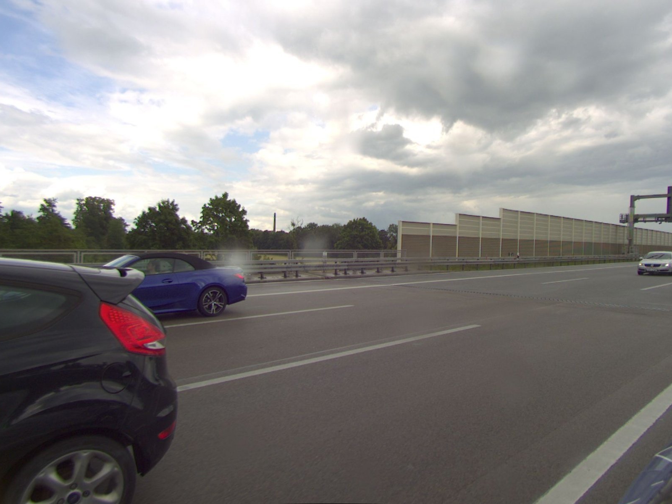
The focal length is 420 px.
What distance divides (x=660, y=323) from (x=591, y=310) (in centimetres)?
173

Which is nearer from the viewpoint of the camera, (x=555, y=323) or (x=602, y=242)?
(x=555, y=323)

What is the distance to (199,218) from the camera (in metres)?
52.8

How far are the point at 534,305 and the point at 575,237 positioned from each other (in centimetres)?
5309

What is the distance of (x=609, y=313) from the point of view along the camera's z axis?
9573 mm

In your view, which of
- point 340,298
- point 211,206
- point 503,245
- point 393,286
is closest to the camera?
point 340,298

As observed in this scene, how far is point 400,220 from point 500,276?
12.3m

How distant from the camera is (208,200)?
2114 inches

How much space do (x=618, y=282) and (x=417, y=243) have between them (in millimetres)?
16848

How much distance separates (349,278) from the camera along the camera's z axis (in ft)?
66.4

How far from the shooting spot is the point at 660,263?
2540 cm

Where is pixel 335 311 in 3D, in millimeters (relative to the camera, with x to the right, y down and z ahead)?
(-19, 1336, 9666)

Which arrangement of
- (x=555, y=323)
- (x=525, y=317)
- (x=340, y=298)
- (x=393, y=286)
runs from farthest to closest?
(x=393, y=286), (x=340, y=298), (x=525, y=317), (x=555, y=323)

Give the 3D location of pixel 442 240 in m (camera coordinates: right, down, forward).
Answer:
(9.29, -1.01, 36.31)

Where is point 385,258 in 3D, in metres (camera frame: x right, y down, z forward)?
(3.17, 0.43, 26.93)

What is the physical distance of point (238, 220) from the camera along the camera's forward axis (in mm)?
51370

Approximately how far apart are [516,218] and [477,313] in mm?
39663

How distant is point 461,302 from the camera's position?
11.4 meters

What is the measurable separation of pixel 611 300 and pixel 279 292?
9.87 m

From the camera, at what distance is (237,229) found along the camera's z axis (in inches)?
2066

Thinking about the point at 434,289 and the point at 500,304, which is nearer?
the point at 500,304

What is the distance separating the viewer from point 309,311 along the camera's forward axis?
9.70 m

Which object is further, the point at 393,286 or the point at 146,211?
the point at 146,211
